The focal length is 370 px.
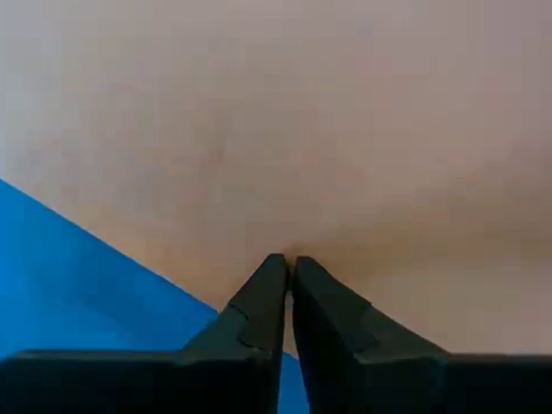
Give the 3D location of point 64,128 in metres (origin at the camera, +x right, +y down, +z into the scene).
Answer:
(-0.047, -0.018, 0.079)

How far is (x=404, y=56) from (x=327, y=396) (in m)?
0.077

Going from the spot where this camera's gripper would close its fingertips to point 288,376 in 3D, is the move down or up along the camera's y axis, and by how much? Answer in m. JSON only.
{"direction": "down", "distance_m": 0.026}

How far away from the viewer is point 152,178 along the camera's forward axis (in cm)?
8.5

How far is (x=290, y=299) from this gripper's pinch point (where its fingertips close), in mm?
15

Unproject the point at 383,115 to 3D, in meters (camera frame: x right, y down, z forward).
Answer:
(0.026, -0.022, 0.092)

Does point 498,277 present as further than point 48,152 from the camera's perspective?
Yes

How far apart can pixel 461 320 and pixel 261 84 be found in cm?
8.3

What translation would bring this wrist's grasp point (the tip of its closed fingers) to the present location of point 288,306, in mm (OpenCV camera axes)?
(1, 5, -14)

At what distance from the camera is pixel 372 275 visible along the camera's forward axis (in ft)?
0.325

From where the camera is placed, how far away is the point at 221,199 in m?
0.088

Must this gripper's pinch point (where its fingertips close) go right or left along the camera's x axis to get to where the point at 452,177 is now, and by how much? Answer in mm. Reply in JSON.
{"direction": "right", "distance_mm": 43}

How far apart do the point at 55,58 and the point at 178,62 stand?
26mm

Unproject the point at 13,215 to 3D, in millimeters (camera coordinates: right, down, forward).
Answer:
(-61, 2, 81)

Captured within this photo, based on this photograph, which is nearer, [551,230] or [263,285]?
[263,285]

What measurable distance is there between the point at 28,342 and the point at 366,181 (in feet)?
0.304

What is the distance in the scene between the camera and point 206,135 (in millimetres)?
85

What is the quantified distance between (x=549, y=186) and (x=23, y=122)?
131mm

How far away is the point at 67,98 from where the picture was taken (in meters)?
0.078

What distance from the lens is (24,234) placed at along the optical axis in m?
0.082

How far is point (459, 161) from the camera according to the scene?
97 millimetres

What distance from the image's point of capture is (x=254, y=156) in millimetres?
88

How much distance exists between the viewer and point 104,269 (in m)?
0.087

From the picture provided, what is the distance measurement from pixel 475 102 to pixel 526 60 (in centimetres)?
1.6

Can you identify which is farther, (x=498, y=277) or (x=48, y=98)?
(x=498, y=277)
